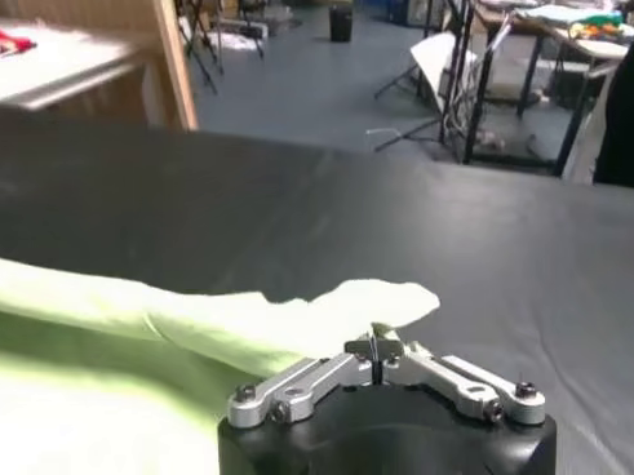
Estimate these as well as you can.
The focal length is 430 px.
- i need the depth for the spot at x=304, y=32
- Roughly 5.20 m
- Am I right that the spot at x=331, y=25 is closer to the camera than the spot at x=211, y=424, or not? Answer yes or no.
- No
- Order the spot at x=411, y=26 and the spot at x=597, y=69 by distance to the camera: which is closest?
- The spot at x=597, y=69
- What's the depth to the spot at x=368, y=22?
- Roughly 5.83 m
- dist the spot at x=368, y=22 to the spot at x=211, y=424?
- Roughly 6.41 m
- Estimate the distance between the camera and the spot at x=216, y=57.
- Roughly 3.96 m
